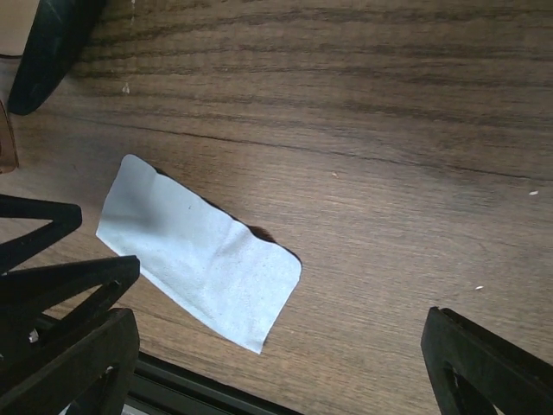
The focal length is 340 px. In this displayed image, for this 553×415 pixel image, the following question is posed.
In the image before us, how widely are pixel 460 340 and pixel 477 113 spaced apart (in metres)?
0.102

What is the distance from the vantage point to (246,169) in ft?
0.609

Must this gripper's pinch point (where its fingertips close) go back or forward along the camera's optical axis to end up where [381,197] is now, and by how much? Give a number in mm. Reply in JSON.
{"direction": "forward", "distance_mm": 68}

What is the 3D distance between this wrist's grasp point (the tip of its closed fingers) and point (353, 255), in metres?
0.092

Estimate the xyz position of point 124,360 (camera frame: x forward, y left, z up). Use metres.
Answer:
(0.087, 0.039, -0.040)

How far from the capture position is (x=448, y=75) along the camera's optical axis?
0.138 m

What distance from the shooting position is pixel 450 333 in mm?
79

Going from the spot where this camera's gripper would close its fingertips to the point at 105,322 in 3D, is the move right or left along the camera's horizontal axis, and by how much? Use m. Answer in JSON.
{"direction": "left", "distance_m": 0.043}

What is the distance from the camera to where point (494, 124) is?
13.7cm

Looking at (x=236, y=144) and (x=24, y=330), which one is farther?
(x=236, y=144)

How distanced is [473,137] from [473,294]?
0.244 feet

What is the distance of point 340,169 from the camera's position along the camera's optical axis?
0.166 meters

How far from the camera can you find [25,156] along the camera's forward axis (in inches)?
9.89

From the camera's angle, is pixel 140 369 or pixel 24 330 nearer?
pixel 24 330

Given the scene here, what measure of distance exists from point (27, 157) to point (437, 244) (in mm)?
284

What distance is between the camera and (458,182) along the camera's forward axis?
14.8 cm

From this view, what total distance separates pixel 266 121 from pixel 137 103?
0.273 feet

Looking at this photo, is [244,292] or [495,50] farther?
[244,292]

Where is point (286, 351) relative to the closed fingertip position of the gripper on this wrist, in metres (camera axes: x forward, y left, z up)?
(0.118, -0.006, -0.057)

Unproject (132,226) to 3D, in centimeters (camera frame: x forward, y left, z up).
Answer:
(22.8, 9.7, -1.3)

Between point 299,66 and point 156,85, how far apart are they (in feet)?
0.279

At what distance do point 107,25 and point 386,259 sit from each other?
0.662 feet

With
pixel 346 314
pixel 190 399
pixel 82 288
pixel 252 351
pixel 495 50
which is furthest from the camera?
pixel 190 399

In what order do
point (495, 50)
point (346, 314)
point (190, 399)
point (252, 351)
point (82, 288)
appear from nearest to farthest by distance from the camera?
point (495, 50)
point (82, 288)
point (346, 314)
point (252, 351)
point (190, 399)

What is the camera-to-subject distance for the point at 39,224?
0.889 feet

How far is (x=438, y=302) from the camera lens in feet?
0.550

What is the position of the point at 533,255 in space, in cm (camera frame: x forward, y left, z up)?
(14.6, -11.3, -2.1)
